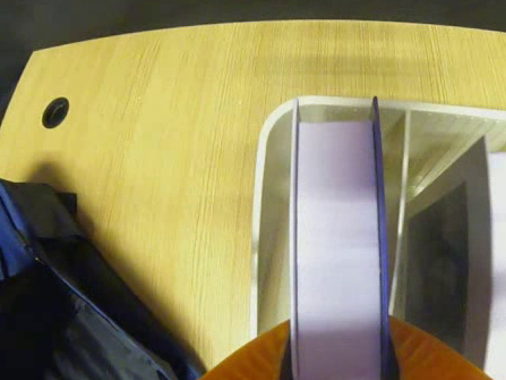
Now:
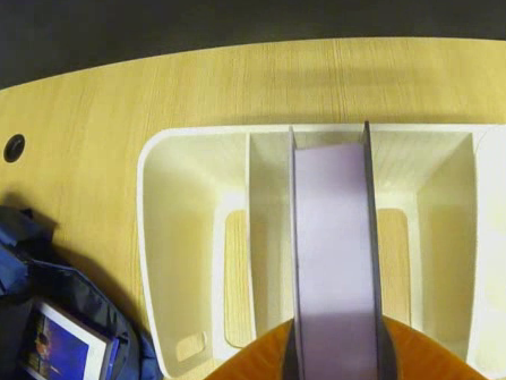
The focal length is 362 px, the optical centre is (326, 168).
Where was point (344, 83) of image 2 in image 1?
[444, 72]
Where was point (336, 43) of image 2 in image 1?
[433, 30]
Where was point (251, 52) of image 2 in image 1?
[343, 29]
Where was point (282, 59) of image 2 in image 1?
[377, 40]
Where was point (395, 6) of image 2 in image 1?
out of view
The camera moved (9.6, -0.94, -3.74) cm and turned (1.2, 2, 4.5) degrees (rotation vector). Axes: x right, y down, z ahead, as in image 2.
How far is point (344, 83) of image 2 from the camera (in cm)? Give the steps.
Match in image 1: (444, 72)
Lens distortion: too large to triangulate
Depth by eye: about 46.2 cm
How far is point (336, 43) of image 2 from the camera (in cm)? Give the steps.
Match in image 1: (433, 30)
Lens distortion: too large to triangulate
Depth by eye: about 48.0 cm
